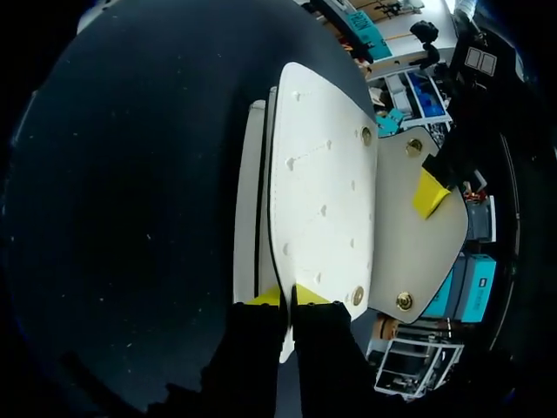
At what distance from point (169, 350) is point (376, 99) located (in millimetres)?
3020

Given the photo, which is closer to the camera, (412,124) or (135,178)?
(135,178)

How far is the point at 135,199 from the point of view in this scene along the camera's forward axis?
0.09 meters

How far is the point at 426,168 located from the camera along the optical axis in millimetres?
108

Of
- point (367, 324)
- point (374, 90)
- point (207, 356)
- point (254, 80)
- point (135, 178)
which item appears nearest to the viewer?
point (135, 178)

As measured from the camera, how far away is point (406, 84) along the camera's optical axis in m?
2.12

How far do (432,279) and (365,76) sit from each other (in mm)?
3614

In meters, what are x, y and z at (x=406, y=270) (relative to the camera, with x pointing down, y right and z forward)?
(0.050, 0.109, 0.141)

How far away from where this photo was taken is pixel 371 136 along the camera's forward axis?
6.72 inches

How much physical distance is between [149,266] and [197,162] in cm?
8.3

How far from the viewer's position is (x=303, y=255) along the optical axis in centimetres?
11.3

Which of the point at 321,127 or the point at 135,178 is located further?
the point at 321,127

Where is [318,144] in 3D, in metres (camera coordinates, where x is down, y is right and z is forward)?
(-0.050, 0.021, 0.120)

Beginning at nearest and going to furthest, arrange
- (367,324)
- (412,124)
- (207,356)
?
(207,356)
(367,324)
(412,124)

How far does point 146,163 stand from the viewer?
0.10 m

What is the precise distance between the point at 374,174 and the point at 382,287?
11.8 cm

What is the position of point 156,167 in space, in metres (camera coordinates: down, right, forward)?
(-0.033, -0.091, 0.100)

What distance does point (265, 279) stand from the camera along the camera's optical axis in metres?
0.11

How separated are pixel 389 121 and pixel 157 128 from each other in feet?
8.14

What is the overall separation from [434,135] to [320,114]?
9.476 ft

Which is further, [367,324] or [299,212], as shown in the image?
[367,324]

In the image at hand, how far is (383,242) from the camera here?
0.546 feet

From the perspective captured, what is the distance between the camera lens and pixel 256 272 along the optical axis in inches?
4.62
